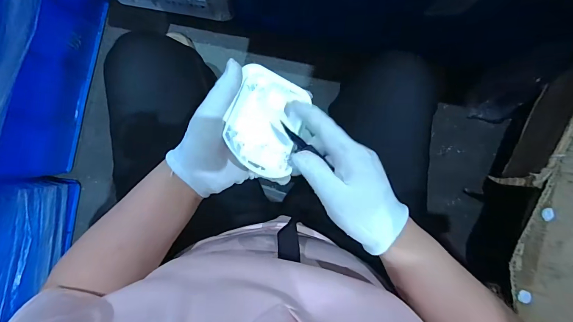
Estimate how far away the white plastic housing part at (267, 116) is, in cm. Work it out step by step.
Endpoints: (282, 77), (248, 170)
Physical size: about 9.9 cm
Size in pixels = sqrt((282 - 248)^2 + (170 - 77)^2) = 99 px
Focal length: about 320 px
Depth = focal length * physical size / size in pixels = 320 * 9.9 / 99 = 32.0 cm
